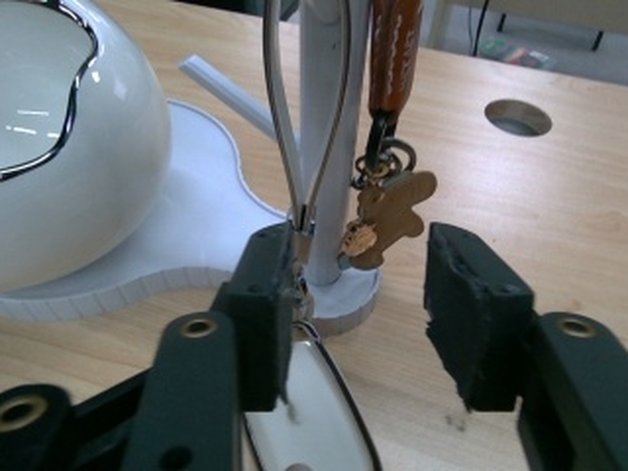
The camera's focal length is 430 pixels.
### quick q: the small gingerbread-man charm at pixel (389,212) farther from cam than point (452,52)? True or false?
False

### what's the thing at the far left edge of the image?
a glossy white rounded object with dark, shiny trim

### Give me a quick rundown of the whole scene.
A dark two-jaw gripper is reaching toward a white stand on a light wood-grain table. Straps and a brown bear-like charm hang by the stand's post, with a pale tag-like piece with dark trim below. A glossy white rounded object sits on the left, and there's a round hole in the tabletop on the right.

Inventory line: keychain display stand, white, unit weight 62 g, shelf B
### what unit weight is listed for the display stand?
The listed unit weight is 62 g.

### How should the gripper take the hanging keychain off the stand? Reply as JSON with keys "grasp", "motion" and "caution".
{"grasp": "close gently on the strap above the metal rings", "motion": "lift slowly until it is free of whatever holds it, then back away", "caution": "avoid bumping the post or snagging the neighbouring strap"}

